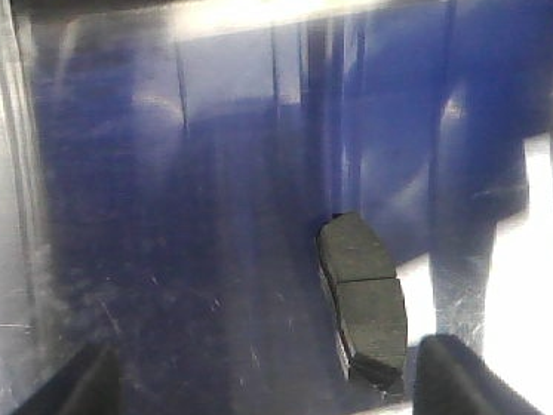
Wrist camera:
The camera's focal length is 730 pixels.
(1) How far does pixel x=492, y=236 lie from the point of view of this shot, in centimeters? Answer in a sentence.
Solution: Seen from the camera, pixel x=492, y=236 lies at a depth of 43.7 centimeters.
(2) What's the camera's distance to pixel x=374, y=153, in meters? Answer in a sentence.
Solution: From where the picture was taken, pixel x=374, y=153 is about 0.485 meters away.
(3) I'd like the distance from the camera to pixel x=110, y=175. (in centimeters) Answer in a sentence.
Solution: Pixel x=110, y=175 has a depth from the camera of 44.5 centimeters.
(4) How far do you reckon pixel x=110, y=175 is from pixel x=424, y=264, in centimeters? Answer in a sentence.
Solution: Pixel x=110, y=175 and pixel x=424, y=264 sit about 19.5 centimeters from each other.
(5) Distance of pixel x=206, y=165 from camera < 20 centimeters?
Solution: no
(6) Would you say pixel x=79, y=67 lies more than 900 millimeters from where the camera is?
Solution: no
